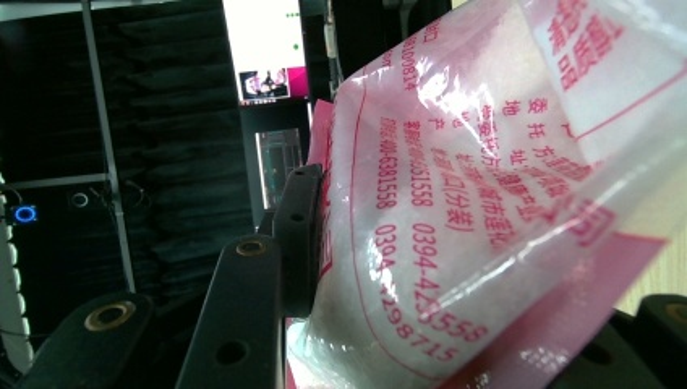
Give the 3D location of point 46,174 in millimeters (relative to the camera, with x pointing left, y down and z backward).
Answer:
(2492, -173, -2921)

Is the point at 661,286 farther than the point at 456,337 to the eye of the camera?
Yes

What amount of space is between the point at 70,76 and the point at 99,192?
3.128 ft

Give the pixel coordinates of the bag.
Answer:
[486,187]

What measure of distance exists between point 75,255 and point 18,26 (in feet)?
6.168

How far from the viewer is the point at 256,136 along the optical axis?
8.601 ft

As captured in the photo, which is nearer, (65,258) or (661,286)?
(661,286)

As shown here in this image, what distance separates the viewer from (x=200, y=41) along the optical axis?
2.812 metres

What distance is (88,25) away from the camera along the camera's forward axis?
107.95 inches

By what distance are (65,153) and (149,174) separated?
2.316 ft

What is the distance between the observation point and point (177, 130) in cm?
291.2

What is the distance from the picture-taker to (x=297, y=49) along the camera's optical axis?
244.2 centimetres

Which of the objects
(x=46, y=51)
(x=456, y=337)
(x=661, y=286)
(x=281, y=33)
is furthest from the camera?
(x=46, y=51)

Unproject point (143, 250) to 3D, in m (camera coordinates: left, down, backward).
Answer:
(1.751, 0.485, -3.060)

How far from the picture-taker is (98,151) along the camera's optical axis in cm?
292.1

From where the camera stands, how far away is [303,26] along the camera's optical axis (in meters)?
2.429

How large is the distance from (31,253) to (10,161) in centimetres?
79.7

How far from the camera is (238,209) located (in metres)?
3.018
